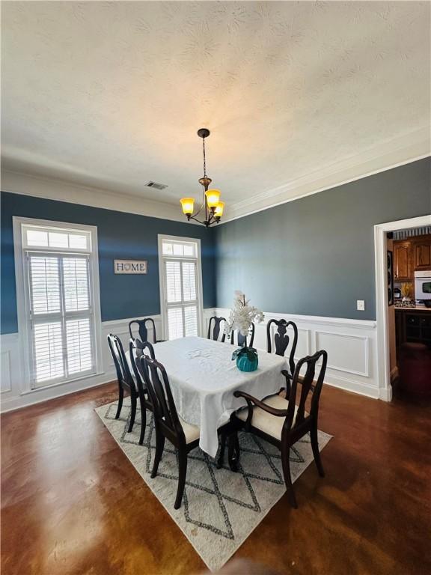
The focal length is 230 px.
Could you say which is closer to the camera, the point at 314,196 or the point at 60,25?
the point at 60,25

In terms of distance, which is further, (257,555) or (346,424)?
(346,424)

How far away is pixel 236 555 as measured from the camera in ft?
4.30

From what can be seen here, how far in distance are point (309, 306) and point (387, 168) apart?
201cm

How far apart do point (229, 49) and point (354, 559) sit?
315 centimetres

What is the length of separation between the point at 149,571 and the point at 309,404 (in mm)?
2133

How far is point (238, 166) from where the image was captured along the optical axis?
3154mm

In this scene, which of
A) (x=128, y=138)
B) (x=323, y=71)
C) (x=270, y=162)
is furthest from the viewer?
(x=270, y=162)

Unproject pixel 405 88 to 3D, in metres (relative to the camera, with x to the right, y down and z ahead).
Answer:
(1.58, -1.65, 1.91)

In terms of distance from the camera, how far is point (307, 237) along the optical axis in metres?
3.59

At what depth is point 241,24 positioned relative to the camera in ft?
4.52

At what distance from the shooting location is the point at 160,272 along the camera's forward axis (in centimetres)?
439

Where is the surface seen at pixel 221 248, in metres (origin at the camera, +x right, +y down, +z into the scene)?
(0.14, -0.84, 5.04)

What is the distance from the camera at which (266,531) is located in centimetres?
143

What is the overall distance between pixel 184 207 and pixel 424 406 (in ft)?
11.9

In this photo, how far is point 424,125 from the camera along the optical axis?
2418 millimetres

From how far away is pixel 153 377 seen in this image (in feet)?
5.36

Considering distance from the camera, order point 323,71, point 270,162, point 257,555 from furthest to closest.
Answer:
1. point 270,162
2. point 323,71
3. point 257,555

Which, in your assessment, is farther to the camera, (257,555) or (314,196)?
(314,196)

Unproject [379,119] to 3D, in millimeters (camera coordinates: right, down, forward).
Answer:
(1627, -1664, 2285)

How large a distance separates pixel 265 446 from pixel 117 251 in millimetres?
3458

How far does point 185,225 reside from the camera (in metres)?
4.77

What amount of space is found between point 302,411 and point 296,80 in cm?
252
